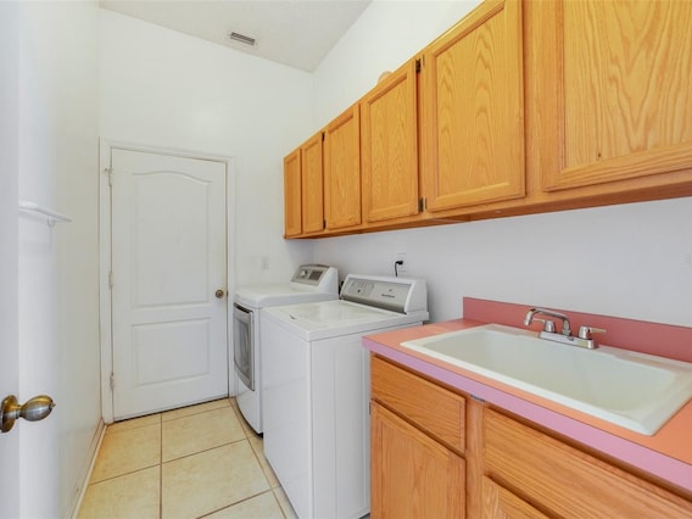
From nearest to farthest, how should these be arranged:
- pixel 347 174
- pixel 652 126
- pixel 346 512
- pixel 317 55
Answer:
pixel 652 126, pixel 346 512, pixel 347 174, pixel 317 55

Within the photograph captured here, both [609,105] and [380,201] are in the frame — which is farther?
[380,201]

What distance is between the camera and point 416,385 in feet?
3.35

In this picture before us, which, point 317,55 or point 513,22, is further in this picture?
point 317,55

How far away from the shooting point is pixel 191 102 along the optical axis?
256cm

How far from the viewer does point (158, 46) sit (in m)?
2.44

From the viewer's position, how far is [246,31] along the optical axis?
250 centimetres

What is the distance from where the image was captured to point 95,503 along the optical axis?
1.53 m

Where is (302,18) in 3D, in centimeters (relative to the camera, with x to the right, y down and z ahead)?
(-35, -190, 239)

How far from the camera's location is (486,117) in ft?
3.61

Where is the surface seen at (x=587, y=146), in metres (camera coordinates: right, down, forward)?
(0.67, -0.31, 0.86)

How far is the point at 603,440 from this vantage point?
23.3 inches

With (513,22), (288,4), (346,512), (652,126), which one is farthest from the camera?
(288,4)

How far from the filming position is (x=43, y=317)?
1031 mm

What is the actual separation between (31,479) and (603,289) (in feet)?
6.36

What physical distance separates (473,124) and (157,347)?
2658 mm

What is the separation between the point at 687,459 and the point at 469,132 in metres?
1.05

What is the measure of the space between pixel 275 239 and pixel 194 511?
203 cm

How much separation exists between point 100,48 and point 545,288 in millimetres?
3324

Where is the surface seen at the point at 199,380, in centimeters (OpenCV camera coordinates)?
(-126, 103, 256)

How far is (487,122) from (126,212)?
8.31 feet

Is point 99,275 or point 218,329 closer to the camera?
point 99,275

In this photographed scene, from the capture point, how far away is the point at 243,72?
277cm
